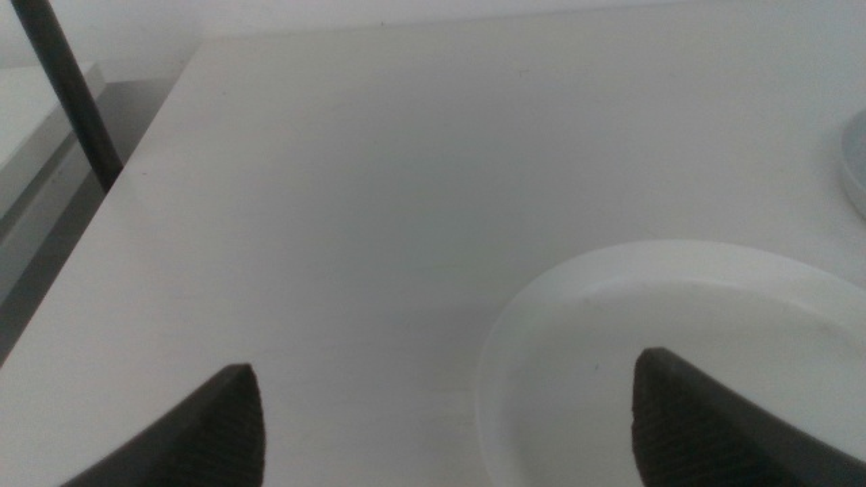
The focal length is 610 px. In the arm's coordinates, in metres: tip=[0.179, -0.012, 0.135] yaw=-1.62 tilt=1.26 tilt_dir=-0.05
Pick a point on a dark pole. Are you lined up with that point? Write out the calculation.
Dark pole: at (68, 95)
Spot straight below the gripper: below the image
Error right in the image ≈ -0.225 m
Error up in the image ≈ 0.279 m
Image right, in the arm's axes = (cos(yaw), sin(yaw)) = (cos(-1.62), sin(-1.62)) = (-0.049, -0.999)
Image up, in the arm's axes = (-sin(yaw), cos(yaw)) = (0.999, -0.049)
Move = error right × image right + error up × image up = -0.225 × (-0.049, -0.999) + 0.279 × (0.999, -0.049) = (0.290, 0.211) m
Target = tip + move = (0.179, -0.012) + (0.290, 0.211) = (0.469, 0.199) m
Distance to move = √(0.290² + 0.211²) = 0.359 m
Lined up (within 0.02 m)? 0.359 ≥ 0.02, so no
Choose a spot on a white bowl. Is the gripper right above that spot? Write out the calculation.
White bowl: at (677, 338)
Spot straight below the gripper: below the image
Error right in the image ≈ 0.105 m
Error up in the image ≈ 0.114 m
Image right, in the arm's axes = (cos(yaw), sin(yaw)) = (cos(-1.62), sin(-1.62)) = (-0.049, -0.999)
Image up, in the arm's axes = (-sin(yaw), cos(yaw)) = (0.999, -0.049)
Move = error right × image right + error up × image up = 0.105 × (-0.049, -0.999) + 0.114 × (0.999, -0.049) = (0.109, -0.110) m
Target = tip + move = (0.179, -0.012) + (0.109, -0.110) = (0.288, -0.122) m
Distance to move = √(0.109² + (-0.110)²) = 0.155 m
Lined up (within 0.02 m)? 0.155 ≥ 0.02, so no
